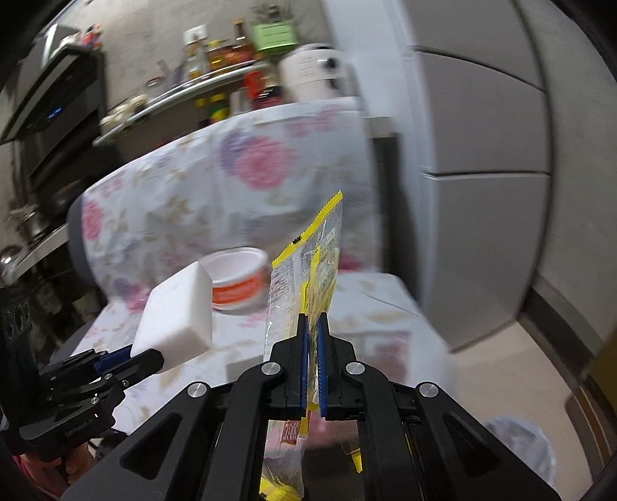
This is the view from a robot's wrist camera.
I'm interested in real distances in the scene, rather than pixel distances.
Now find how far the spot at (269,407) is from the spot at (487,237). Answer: 24.6 inches
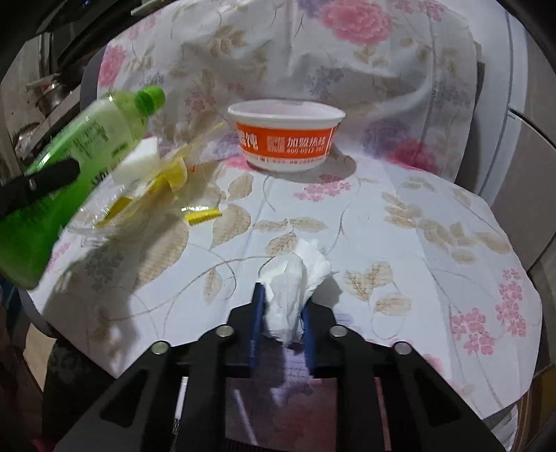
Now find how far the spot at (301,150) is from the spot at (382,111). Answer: 6.5 inches
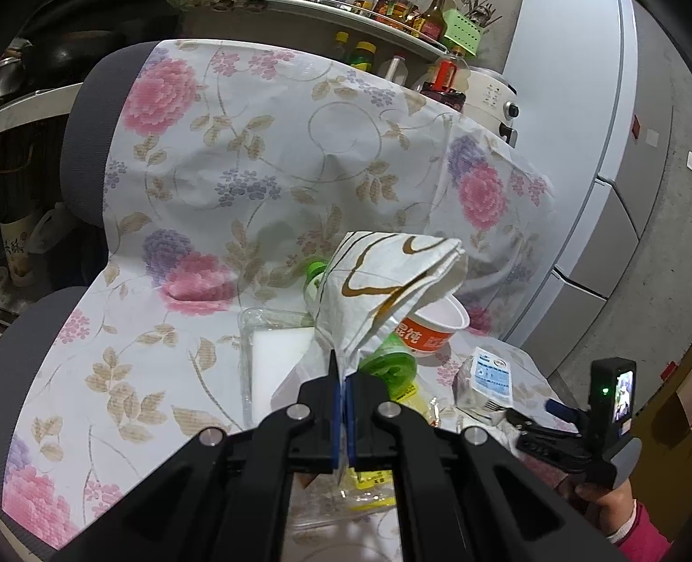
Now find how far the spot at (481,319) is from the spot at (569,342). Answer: 23.5 inches
